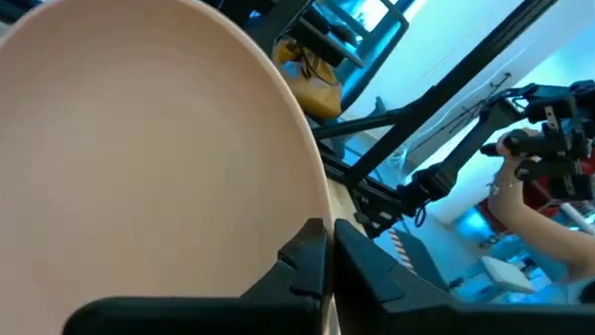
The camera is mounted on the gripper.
Depth of the spot at pixel (430,10) from the viewer?
1) 259.6 centimetres
2) 453.0 centimetres
Answer: 1)
For this image, determine the depth of the spot at pixel (549,231).
1) 29.2 centimetres
2) 67.3 centimetres
3) 19.3 centimetres
4) 44.3 centimetres
Answer: 2)
the spot at pixel (69,60) vs the spot at pixel (452,222), which is further away
1) the spot at pixel (69,60)
2) the spot at pixel (452,222)
Answer: 2)
